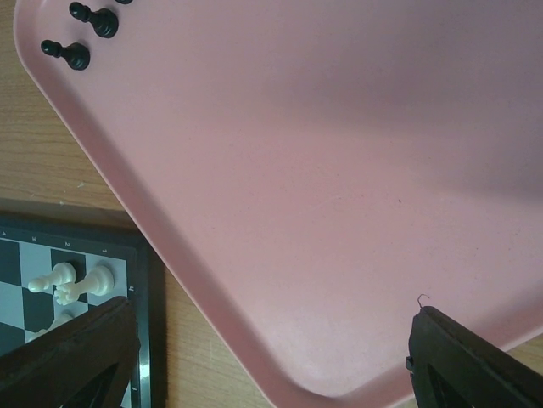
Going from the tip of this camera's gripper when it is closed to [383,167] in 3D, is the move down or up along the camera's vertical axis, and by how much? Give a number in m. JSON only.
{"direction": "up", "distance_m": 0.050}

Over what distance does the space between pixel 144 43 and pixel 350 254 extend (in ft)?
0.525

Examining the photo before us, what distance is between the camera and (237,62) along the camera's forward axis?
166mm

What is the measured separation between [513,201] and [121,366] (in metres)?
0.151

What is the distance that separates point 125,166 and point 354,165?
133mm

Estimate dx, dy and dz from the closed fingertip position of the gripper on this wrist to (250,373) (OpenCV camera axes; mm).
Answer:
(-12, 54, 75)

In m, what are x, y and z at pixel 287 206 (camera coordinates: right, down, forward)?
(0.008, 0.001, 0.166)

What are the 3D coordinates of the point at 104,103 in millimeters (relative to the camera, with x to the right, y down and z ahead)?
(-102, -61, 201)

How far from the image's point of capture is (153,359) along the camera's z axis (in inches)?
7.85

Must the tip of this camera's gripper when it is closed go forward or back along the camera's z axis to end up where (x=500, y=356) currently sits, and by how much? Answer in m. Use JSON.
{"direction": "back", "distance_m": 0.028}

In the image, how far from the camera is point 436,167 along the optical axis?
13.9 centimetres

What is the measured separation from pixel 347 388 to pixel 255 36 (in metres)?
0.180

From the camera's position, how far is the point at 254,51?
0.163 metres

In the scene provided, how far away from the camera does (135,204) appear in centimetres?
19.0

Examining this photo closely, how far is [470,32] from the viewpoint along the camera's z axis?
129 millimetres

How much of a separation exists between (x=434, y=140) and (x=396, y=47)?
0.140ft

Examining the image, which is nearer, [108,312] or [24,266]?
[108,312]

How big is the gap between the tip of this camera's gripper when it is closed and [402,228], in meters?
0.080

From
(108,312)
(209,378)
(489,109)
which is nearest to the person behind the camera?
(108,312)

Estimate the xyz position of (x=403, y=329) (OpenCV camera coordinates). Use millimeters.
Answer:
(61, 58, 152)

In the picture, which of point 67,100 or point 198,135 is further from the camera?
point 67,100

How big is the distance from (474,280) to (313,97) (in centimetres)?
10.6

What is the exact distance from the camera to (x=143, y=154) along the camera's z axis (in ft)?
0.637

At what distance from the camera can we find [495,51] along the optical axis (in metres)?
0.127

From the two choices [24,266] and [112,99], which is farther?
[24,266]

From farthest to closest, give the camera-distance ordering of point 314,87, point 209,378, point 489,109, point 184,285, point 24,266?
point 24,266, point 209,378, point 184,285, point 314,87, point 489,109

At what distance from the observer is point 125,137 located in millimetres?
198
